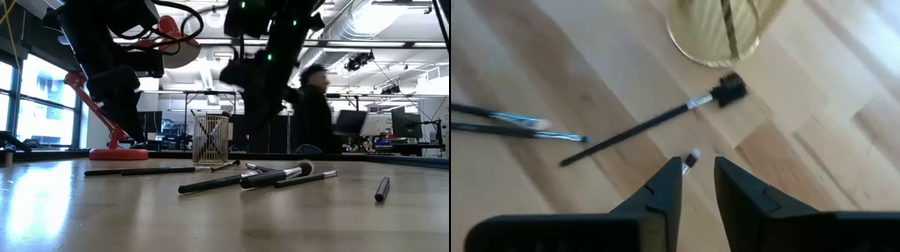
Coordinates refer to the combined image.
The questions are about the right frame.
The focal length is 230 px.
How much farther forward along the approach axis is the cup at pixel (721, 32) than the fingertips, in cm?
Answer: 9.5 centimetres
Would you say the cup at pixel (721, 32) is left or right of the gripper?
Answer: right
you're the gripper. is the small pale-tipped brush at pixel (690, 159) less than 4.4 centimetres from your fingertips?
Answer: no
